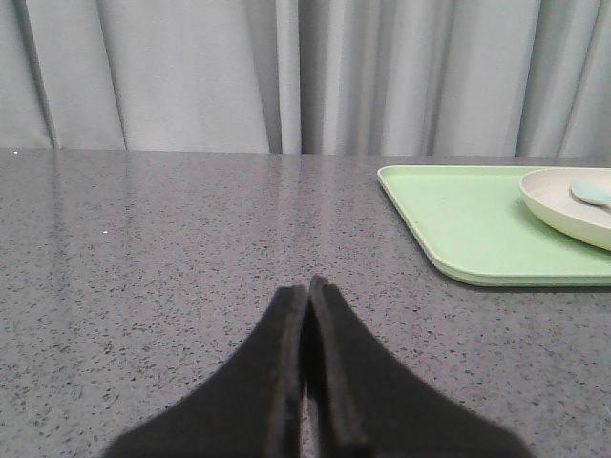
Question: What's the depth of the spot at pixel (x=35, y=139) in this frame (m)? Tell me briefly.
Answer: Depth: 0.633 m.

Question: What distance is there between the spot at pixel (x=327, y=27) and the spot at pixel (x=164, y=75) (m)? Tell me briefly.
Answer: It's about 0.221 m.

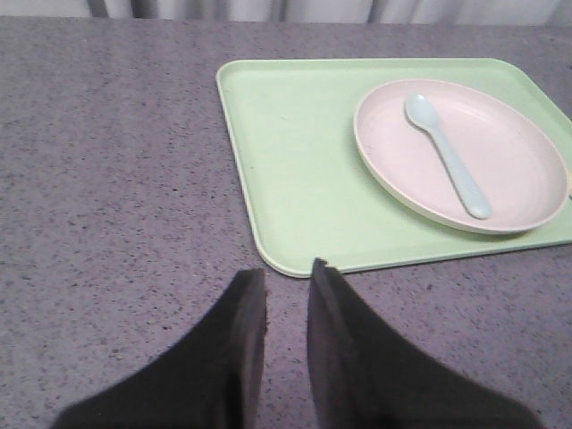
Question: What's the depth of the spot at pixel (x=377, y=168) in this frame (m)? Tell me briefly.
Answer: Depth: 0.366 m.

Question: What distance is there between the spot at pixel (x=473, y=192) and the spot at pixel (x=255, y=292) (m)? Tell me briefly.
Answer: It's about 0.335 m.

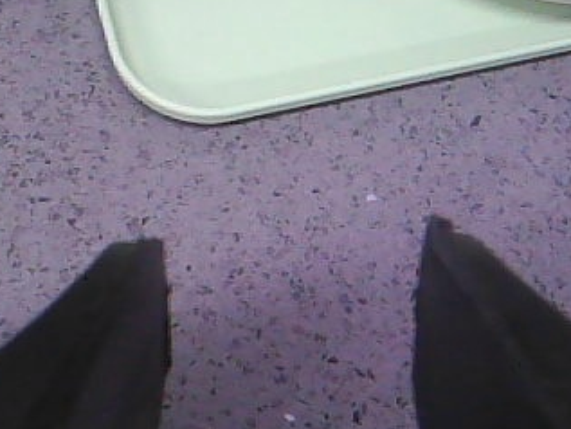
Question: What's the depth of the spot at pixel (x=197, y=420) in this frame (m)? Tell me briefly.
Answer: Depth: 0.272 m.

Question: What distance is there between the spot at pixel (x=208, y=264) and the spot at pixel (x=467, y=172) (m)? Tell me briefly.
Answer: It's about 0.100 m.

